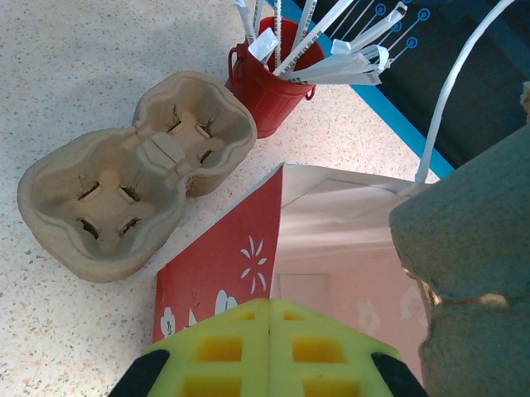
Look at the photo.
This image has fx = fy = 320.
> Is the brown pulp cup carrier most distant from the right or left edge of the photo?
Right
> If the brown pulp cup carrier is the target, which direction of camera turn would worsen the aim, left or right?
Right
